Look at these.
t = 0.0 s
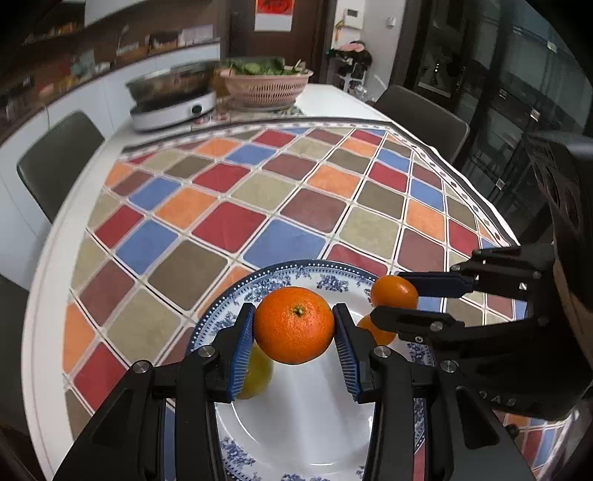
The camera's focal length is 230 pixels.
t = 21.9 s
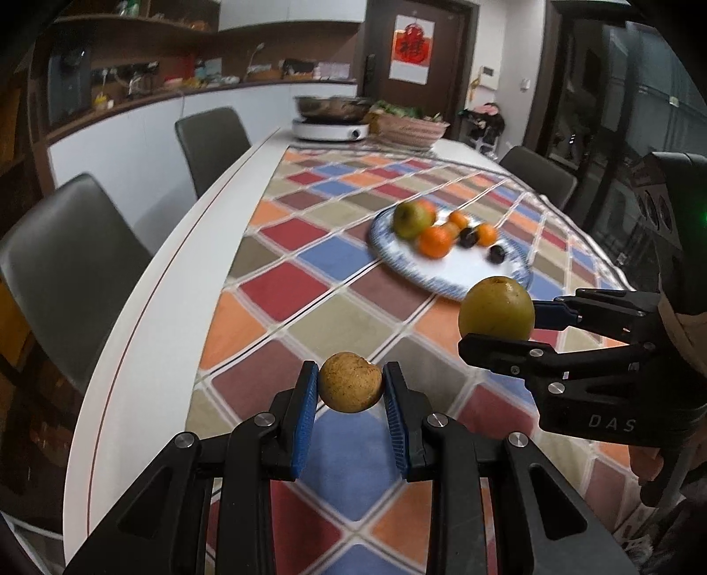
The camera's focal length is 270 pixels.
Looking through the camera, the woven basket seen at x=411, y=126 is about 66.0 centimeters away.
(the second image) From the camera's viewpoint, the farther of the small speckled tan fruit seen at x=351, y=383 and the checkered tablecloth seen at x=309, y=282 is the checkered tablecloth.
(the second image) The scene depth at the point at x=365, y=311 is 24.4 centimeters.
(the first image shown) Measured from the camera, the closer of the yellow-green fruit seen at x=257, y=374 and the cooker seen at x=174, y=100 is the yellow-green fruit.
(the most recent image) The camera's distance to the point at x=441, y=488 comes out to 5.1 centimeters.
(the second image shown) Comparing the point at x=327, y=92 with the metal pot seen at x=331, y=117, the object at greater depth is the point at x=327, y=92.
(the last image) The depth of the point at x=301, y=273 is 27.4 centimeters.
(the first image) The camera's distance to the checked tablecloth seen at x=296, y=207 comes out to 28.0 centimeters.
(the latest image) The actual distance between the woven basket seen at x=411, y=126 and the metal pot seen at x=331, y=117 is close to 23.8 centimeters.
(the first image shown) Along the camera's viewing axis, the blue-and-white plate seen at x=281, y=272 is 20.7 centimeters out.
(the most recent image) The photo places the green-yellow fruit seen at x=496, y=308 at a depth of 12.7 centimeters.
